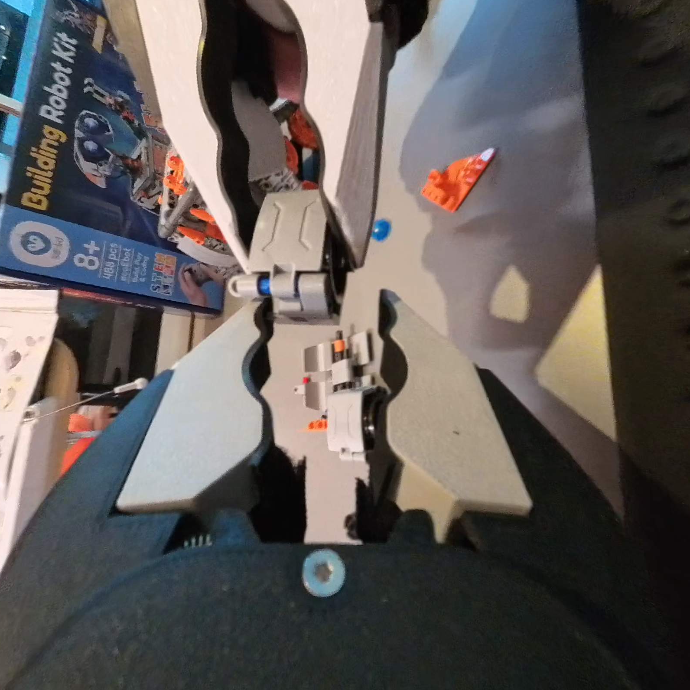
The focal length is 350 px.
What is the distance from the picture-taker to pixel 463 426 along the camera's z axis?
7.8 cm

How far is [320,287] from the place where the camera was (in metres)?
0.103

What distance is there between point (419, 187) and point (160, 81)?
17.0cm

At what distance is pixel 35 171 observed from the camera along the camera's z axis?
31.5 centimetres

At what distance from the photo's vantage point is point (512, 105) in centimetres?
19.4

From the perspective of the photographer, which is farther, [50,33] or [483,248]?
[50,33]

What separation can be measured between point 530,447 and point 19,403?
1.302 ft

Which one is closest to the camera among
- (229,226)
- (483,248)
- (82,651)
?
(82,651)

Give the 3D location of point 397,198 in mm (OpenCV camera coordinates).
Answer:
(37, -106, 249)

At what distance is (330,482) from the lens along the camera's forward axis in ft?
0.879

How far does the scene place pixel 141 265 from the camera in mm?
380

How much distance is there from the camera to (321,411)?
28.4 cm

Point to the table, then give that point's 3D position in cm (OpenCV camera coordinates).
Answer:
(451, 95), at (6.9, -16.4, 22.5)

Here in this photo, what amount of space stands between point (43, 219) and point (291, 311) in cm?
35.9

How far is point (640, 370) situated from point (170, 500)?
157 mm

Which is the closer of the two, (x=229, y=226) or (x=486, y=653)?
(x=486, y=653)

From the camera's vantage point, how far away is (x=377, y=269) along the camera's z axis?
257 millimetres

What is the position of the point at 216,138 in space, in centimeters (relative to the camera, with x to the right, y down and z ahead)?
(-4.2, -6.7, 10.8)
